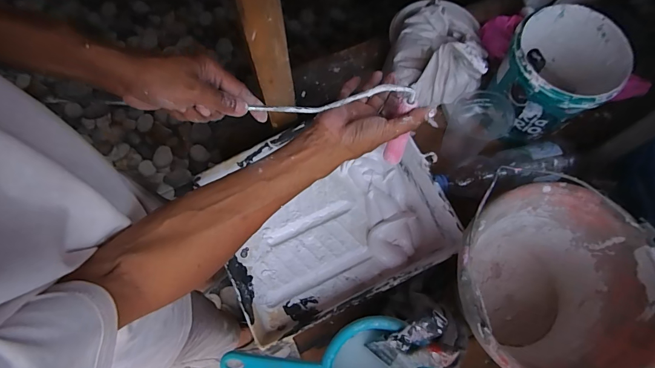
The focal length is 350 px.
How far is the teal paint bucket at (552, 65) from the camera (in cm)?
56.4
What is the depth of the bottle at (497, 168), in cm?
57.0
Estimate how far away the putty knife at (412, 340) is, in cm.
41.9
